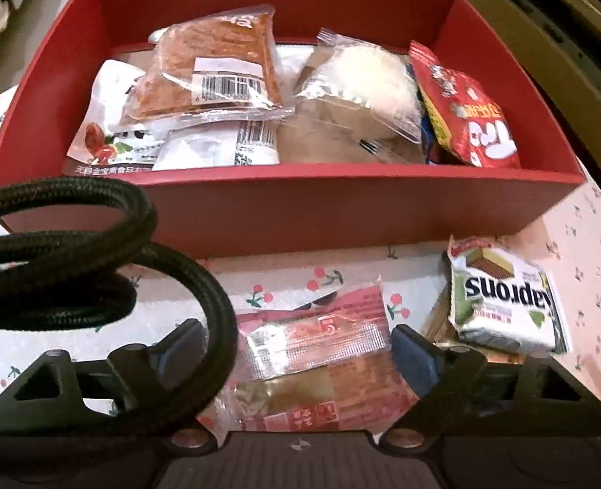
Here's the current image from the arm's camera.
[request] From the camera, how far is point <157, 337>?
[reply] Depth: 14.9 centimetres.
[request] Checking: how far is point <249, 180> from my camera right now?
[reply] Somewhere near 11.3 centimetres.
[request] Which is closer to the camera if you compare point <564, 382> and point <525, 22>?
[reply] Point <564, 382>, it seems.
